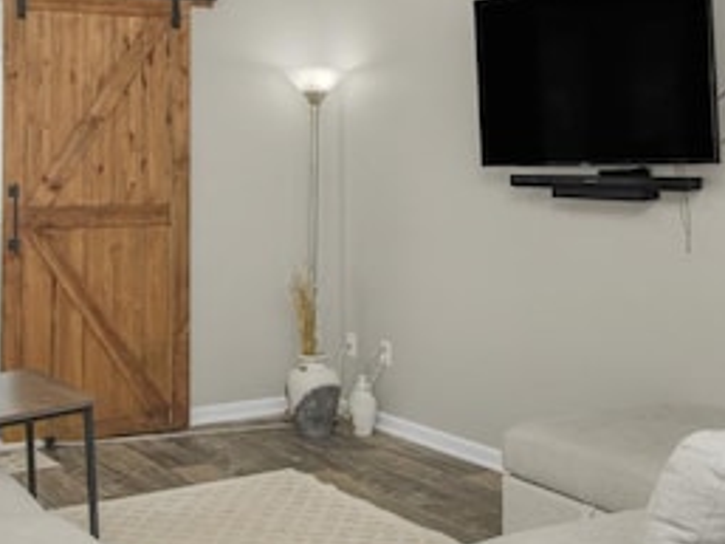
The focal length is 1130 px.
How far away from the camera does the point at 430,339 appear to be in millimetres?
5289

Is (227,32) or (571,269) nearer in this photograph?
(571,269)

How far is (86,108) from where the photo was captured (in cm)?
532

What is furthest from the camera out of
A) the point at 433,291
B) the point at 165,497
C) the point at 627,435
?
the point at 433,291

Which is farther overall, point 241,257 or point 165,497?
point 241,257

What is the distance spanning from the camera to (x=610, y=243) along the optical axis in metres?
4.32

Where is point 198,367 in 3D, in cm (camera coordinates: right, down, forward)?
(-83, 48, 572)

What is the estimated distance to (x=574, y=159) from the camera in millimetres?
4196

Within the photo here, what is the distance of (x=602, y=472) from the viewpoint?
3.34m

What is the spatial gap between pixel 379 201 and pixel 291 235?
58cm

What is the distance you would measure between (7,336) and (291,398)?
1.38m

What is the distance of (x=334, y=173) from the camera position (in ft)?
19.3

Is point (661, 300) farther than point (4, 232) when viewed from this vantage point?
No

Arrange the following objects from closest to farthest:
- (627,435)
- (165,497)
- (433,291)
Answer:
(627,435), (165,497), (433,291)

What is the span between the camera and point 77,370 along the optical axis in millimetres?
5383

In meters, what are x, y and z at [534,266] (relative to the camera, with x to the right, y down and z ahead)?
(0.70, -0.03, 4.67)

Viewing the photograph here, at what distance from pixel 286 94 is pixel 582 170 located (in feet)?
6.52

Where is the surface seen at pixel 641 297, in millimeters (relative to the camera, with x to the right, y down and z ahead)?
(1016, 90, 4201)

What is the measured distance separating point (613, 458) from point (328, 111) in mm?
3027

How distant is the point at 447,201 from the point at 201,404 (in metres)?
1.66

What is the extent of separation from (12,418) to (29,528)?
86cm

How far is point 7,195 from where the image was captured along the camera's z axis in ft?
16.9

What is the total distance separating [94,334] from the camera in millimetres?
5424
